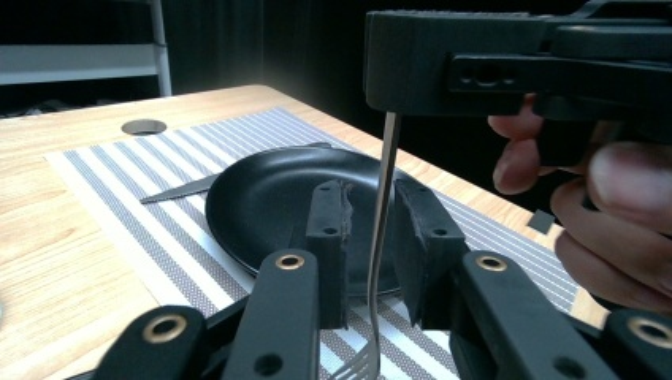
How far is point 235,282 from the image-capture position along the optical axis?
0.248 meters

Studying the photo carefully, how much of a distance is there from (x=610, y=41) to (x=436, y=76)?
0.036m

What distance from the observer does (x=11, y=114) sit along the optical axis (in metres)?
1.615

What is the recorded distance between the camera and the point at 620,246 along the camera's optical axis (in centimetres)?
11.6

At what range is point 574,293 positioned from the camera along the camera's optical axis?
0.296 meters

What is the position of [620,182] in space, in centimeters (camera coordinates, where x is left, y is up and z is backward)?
(-7.8, 0.2, -9.4)

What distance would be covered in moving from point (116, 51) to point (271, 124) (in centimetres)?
155.0

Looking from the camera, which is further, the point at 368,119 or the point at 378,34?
the point at 368,119

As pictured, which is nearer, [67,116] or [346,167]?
[346,167]

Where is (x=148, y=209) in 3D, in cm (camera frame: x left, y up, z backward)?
(16.5, -1.6, -29.8)

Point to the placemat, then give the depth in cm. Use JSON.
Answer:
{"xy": [119, 174], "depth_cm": 33.3}

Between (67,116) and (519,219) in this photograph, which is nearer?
(519,219)

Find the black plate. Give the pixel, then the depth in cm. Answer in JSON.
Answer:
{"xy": [262, 198], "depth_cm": 32.1}

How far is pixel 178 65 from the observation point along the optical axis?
204.7 cm

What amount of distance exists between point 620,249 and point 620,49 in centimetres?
7.6

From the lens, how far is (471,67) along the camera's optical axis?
81 mm

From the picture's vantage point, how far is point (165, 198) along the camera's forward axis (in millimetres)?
312

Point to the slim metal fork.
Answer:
(381, 238)

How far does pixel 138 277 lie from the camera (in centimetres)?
23.8
